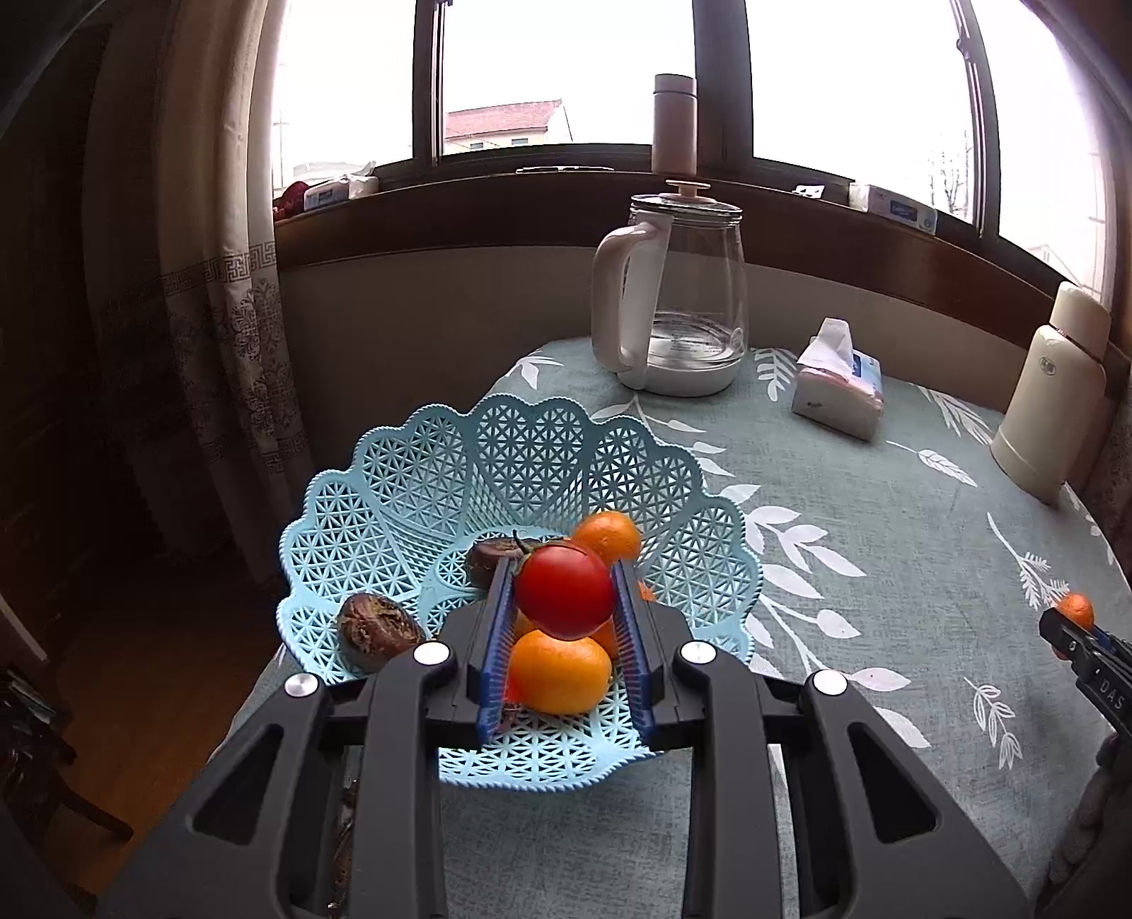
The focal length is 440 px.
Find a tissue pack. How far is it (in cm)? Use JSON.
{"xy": [840, 390], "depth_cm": 34.9}
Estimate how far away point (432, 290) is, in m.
0.664
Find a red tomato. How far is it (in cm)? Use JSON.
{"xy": [564, 592], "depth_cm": 10.6}
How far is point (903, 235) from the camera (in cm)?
41.8
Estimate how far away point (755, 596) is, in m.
0.167
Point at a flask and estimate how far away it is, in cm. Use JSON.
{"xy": [673, 125], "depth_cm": 45.2}
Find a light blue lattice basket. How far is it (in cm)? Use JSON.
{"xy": [497, 454], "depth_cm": 26.7}
